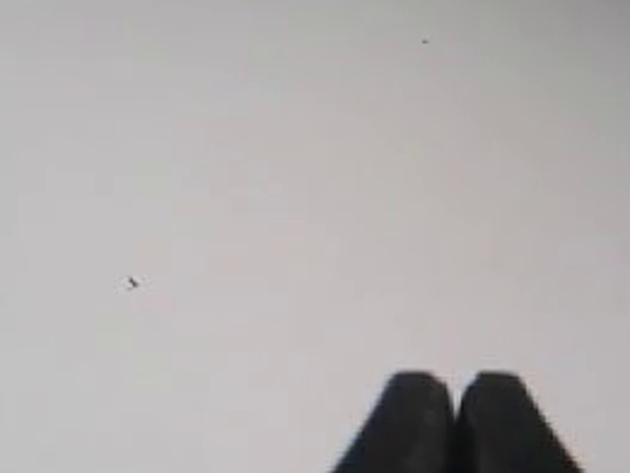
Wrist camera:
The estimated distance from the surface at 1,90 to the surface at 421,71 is 19.0 centimetres.
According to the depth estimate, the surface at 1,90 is 54.9 centimetres from the camera.
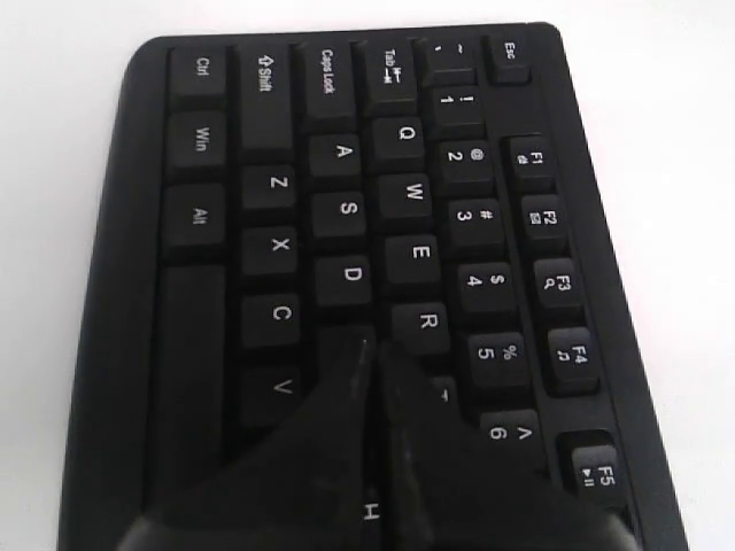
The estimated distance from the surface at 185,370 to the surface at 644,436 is 11.4 centimetres.
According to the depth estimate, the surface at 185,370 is 14.0 centimetres from the camera.
